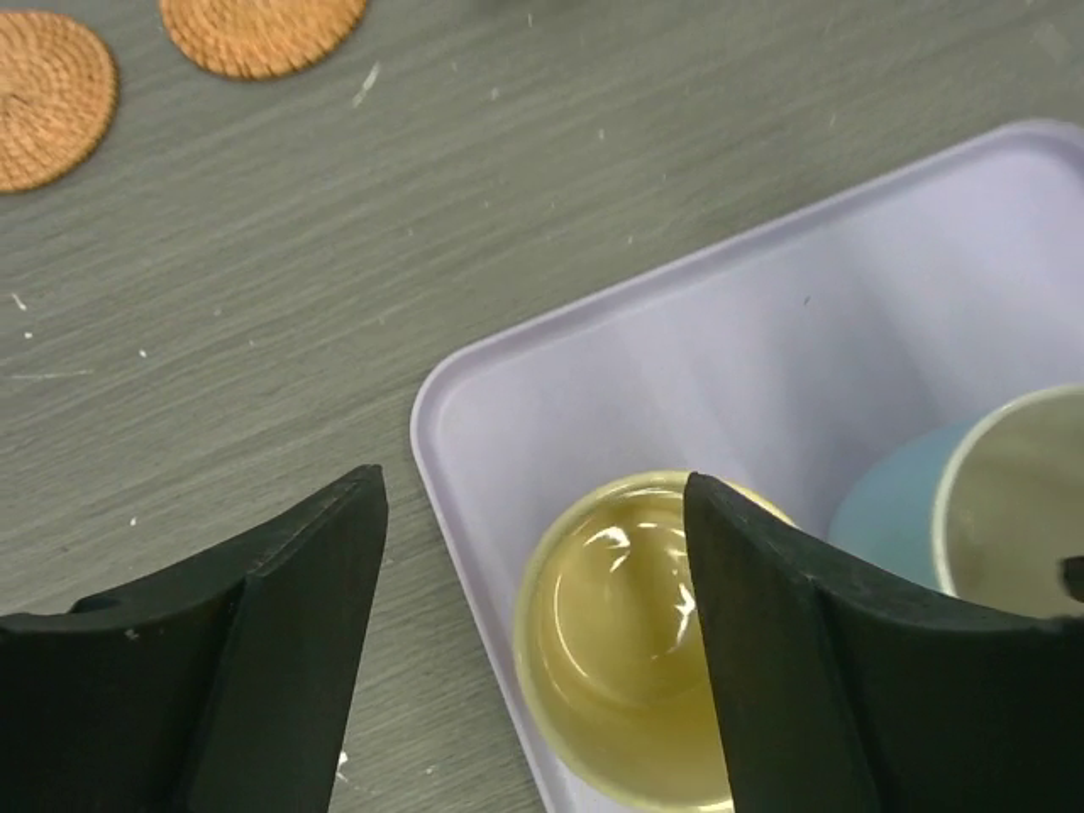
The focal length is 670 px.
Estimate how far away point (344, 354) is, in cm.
28.3
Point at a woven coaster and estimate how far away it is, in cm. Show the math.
Position in the image: (234, 38)
Endpoints: (173, 39), (342, 39)
Apparent size = 342 - 173 = 169 px
Actual size ≈ 8.4 cm
Distance from the camera = focal length × actual size / apparent size = 670 × 8.4 / 169 = 33.3 cm
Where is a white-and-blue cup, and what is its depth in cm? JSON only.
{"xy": [1013, 508], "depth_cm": 21.8}
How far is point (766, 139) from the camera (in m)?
0.29
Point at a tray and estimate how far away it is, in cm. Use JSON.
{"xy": [769, 363], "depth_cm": 27.0}
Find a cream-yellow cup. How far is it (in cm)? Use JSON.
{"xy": [612, 668], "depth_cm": 18.9}
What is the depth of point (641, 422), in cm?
26.8
